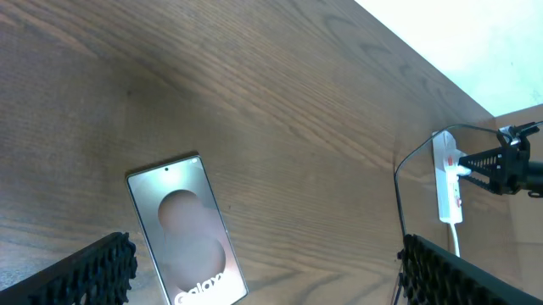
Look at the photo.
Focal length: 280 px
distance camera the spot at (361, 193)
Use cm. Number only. 45.6
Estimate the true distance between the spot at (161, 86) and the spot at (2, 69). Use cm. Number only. 12.6
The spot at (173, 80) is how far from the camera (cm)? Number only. 31.1
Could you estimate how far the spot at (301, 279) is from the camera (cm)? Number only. 35.4
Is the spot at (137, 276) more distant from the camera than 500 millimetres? No
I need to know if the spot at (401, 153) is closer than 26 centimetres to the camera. No
